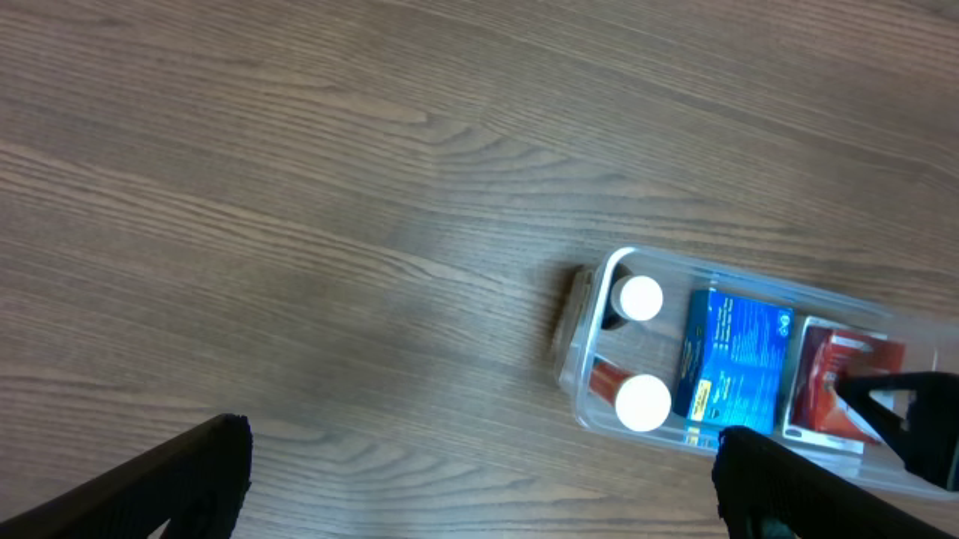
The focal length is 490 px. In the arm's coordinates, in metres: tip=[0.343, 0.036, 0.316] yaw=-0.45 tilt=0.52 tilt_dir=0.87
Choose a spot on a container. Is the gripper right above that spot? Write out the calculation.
Container: at (591, 324)
Going straight down, the gripper lands at: (426, 326)
Error right in the image: about 0.107 m
Error up in the image: about 0.008 m
Image right, in the arm's axes = (cos(yaw), sin(yaw)) = (cos(-0.45), sin(-0.45)) = (0.900, -0.435)
Image up, in the arm's axes = (-sin(yaw), cos(yaw)) = (0.435, 0.900)
Move = error right * image right + error up * image up = 0.107 * (0.900, -0.435) + 0.008 * (0.435, 0.900) = (0.100, -0.039) m
New position = tip + move = (0.343, 0.036) + (0.100, -0.039) = (0.443, -0.003) m
Length of the move = sqrt(0.100^2 + (-0.039)^2) = 0.107 m
Lined up (within 0.02 m)? 0.107 >= 0.02, so no
